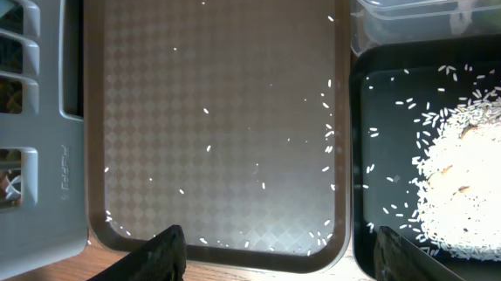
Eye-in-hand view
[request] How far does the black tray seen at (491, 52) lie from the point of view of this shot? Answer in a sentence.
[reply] The depth is 22.7 centimetres.
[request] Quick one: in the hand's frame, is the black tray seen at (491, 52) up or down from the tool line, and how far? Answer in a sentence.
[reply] I'd say 4.6 centimetres up.
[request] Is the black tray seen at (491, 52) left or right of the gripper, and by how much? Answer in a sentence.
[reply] I'd say 17.3 centimetres to the right.
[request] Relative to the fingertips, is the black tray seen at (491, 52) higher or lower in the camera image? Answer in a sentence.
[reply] The black tray seen at (491, 52) is higher in the camera image.
